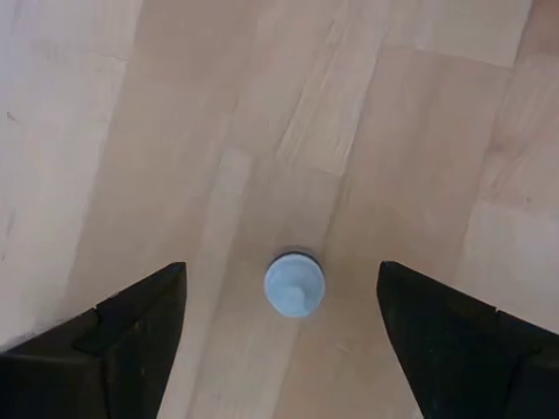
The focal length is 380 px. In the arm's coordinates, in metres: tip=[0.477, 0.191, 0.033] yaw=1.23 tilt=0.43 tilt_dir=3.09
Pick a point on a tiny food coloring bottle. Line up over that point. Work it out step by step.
Tiny food coloring bottle: at (295, 285)
Going straight down, the gripper lands at: (287, 279)
Error right in the image ≈ 0.003 m
Error up in the image ≈ -0.001 m
Image right, in the arm's axes = (cos(yaw), sin(yaw)) = (cos(1.23), sin(1.23)) = (0.334, 0.942)
Image up, in the arm's axes = (-sin(yaw), cos(yaw)) = (-0.942, 0.334)
Move = error right · image right + error up · image up = 0.003 · (0.334, 0.942) + (-0.001) · (-0.942, 0.334) = (0.002, 0.002) m
Target = tip + move = (0.477, 0.191) + (0.002, 0.002) = (0.479, 0.193) m
Length of the move = √(0.002² + 0.002²) = 0.003 m
Already lined up (within 0.02 m)? 0.003 < 0.02, so yes
